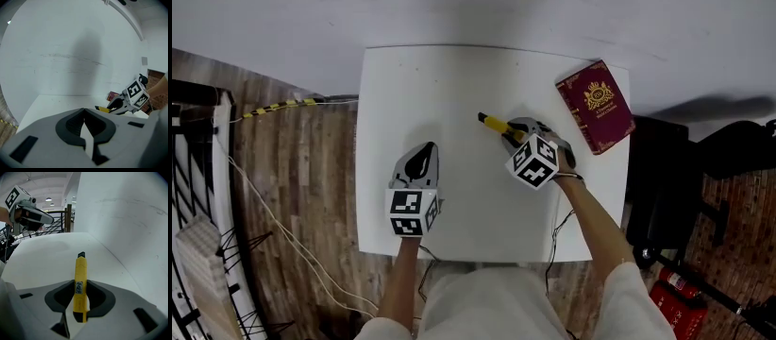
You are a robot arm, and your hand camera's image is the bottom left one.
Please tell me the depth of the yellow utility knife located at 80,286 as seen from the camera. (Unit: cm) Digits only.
10
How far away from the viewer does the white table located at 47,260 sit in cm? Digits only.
17
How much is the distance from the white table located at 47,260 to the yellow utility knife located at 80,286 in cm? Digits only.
17
